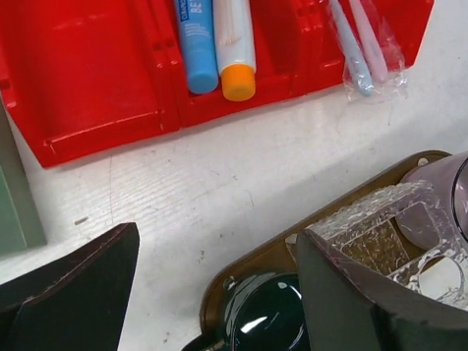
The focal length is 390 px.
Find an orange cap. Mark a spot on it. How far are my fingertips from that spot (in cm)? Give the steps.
Where the fingertips would meet: at (214, 235), depth ~ 14.9 cm
Orange cap: at (237, 76), depth ~ 30.7 cm
Forward = object depth - fingertip depth = 30.7 - 14.9 = 15.8 cm
Right of the fingertips ~ 1.2 cm
Down from the fingertips ~ -10.8 cm
Straight-line distance = sqrt(forward**2 + right**2 + down**2) = sqrt(15.8**2 + 1.2**2 + (-10.8)**2) = 19.2 cm
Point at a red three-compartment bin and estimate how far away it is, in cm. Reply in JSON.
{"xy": [80, 29], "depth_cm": 35.1}
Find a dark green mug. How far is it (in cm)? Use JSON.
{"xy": [262, 336], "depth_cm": 32.8}
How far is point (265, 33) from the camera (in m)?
0.359
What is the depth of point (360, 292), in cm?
8.4
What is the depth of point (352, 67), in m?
0.335
